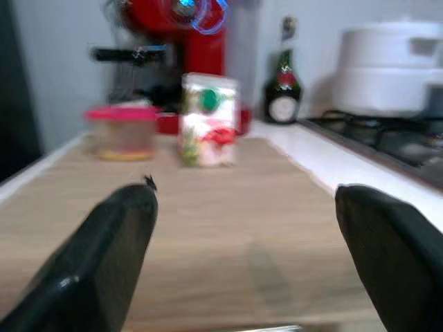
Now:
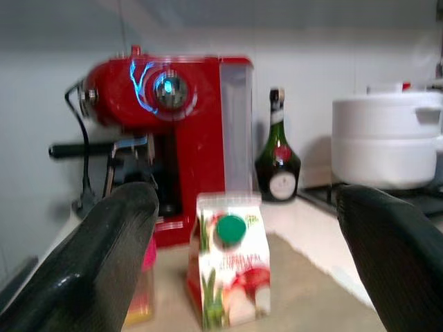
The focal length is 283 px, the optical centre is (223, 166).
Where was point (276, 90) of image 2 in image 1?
[288, 19]
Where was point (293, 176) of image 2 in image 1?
[293, 102]
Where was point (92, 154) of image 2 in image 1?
[122, 59]
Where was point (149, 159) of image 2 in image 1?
[167, 66]
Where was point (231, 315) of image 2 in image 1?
[203, 159]
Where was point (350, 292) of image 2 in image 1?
[299, 165]
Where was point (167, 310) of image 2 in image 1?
[162, 157]
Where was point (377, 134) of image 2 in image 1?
[371, 62]
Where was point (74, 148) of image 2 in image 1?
[108, 52]
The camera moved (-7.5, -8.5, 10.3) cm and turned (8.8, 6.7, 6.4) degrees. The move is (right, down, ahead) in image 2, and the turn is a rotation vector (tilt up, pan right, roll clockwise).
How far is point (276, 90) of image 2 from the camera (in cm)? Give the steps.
In image 1: (288, 19)
Lens distortion: small
Corrected for the turn = (288, 19) rotated by (-8.8, -6.7, -6.4) degrees = (238, 68)
Disparity in x = 238 − 276 = -38 px
Pixels from centre = 238 − 223 = 15 px
Depth = (focal length × move right − pixels from centre × move ahead) ÷ disparity = (283 × (-7.5) − 15 × 10.3) ÷ (-38) = (-2122.5 − 154.5) ÷ (-38) = -2277 ÷ (-38) = 59.9 cm
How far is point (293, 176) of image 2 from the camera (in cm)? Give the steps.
In image 1: (293, 102)
Lens distortion: small
Corrected for the turn = (293, 102) rotated by (-8.8, -6.7, -6.4) degrees = (253, 142)
Disparity in x = 253 − 293 = -40 px
Pixels from centre = 253 − 223 = 30 px
Depth = (focal length × move right − pixels from centre × move ahead) ÷ disparity = (283 × (-7.5) − 30 × 10.3) ÷ (-40) = (-2122.5 − 309) ÷ (-40) = -2431.5 ÷ (-40) = 60.8 cm
